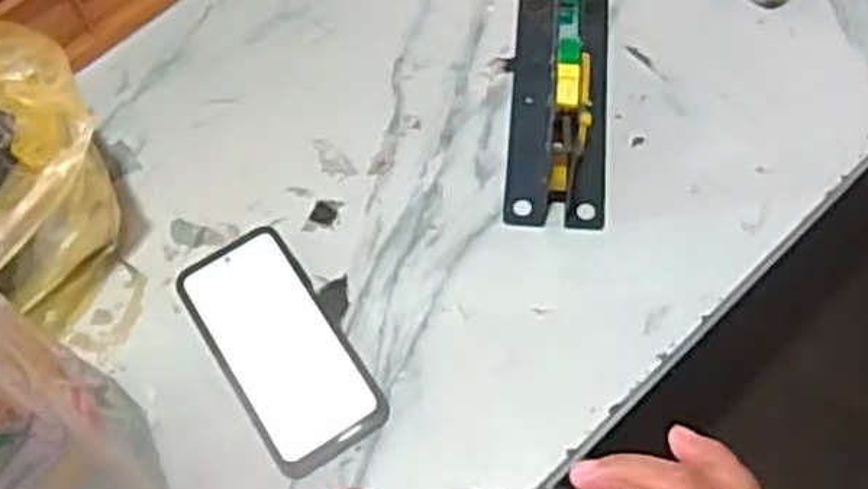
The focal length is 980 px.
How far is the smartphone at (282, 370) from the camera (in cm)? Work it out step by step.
Opposite edges: (217, 251), (342, 452)
Real size across the line of sight ≈ 15.9 cm
Size in the image = √((342 - 217)² + (452 - 251)²) = 237 px
Depth = focal length × real size / size in the image = 980 × 15.9 / 237 = 65.7 cm
